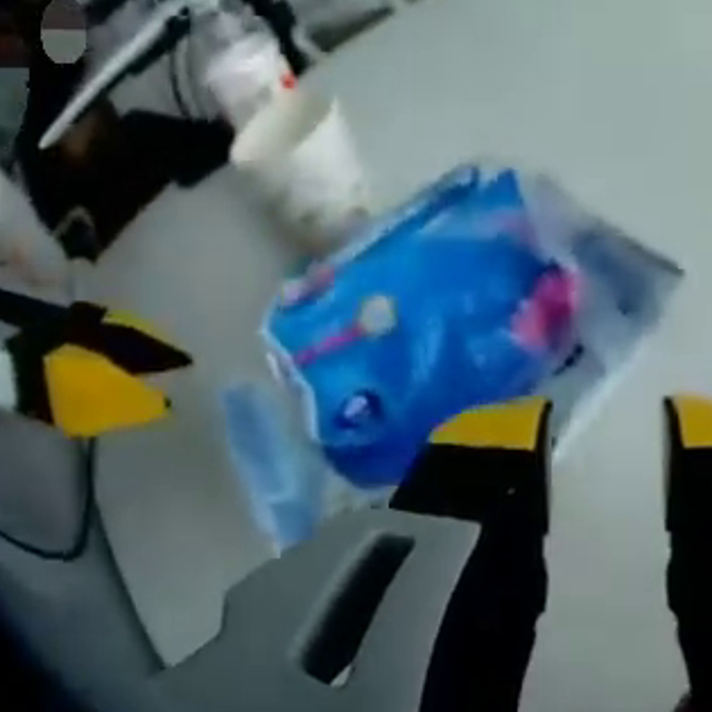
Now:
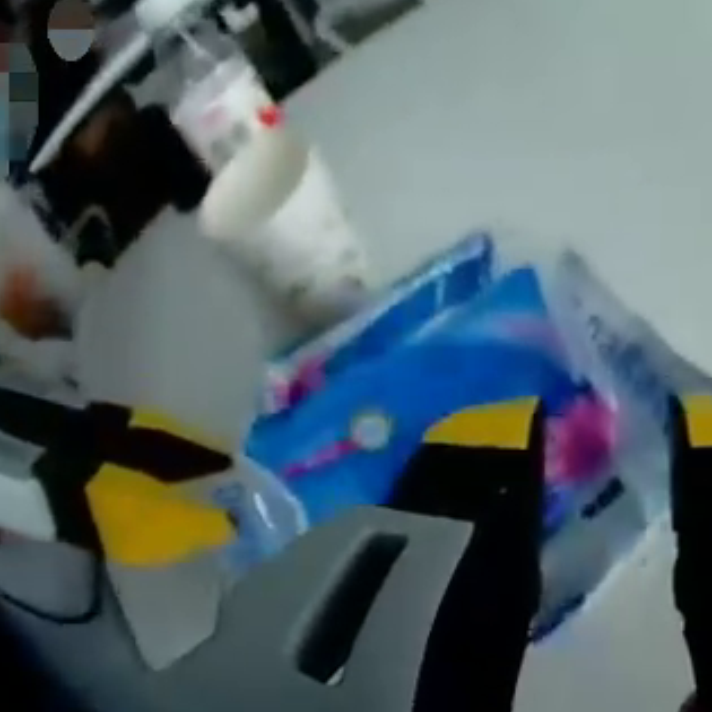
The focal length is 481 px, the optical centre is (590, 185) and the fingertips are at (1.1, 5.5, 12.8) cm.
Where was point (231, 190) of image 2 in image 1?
[256, 137]
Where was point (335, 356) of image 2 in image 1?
[343, 264]
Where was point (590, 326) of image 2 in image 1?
[558, 222]
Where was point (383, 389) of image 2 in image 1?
[386, 281]
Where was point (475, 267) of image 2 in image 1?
[465, 189]
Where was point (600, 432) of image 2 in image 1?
[564, 300]
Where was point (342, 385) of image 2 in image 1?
[349, 282]
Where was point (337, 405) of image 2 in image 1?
[346, 297]
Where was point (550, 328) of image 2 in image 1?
[527, 224]
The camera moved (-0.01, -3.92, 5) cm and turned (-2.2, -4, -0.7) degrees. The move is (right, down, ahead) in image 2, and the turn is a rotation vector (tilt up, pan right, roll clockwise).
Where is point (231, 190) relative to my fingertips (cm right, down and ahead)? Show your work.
Match in image 1: (256, 137)
Lens distortion: too large to triangulate
Depth ~ 18.7 cm
Right of the camera ~ -17.5 cm
Down from the camera ~ 0.3 cm
Offset = (right, down, depth) - fingertips = (-17.5, 0.3, 18.7) - (1.1, 5.5, 12.8) = (-18.6, -5.2, 5.9) cm
If I closed now, would that point be between the fingertips? no
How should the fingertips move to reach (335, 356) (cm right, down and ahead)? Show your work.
Match in image 1: (343, 264)
Lens distortion: too large to triangulate
Depth ~ 16.7 cm
Right of the camera ~ -10.4 cm
Down from the camera ~ 7.0 cm
Offset = (right, down, depth) - fingertips = (-10.4, 7.0, 16.7) - (1.1, 5.5, 12.8) = (-11.5, 1.5, 3.9) cm
If I closed now, would that point be between the fingertips? no
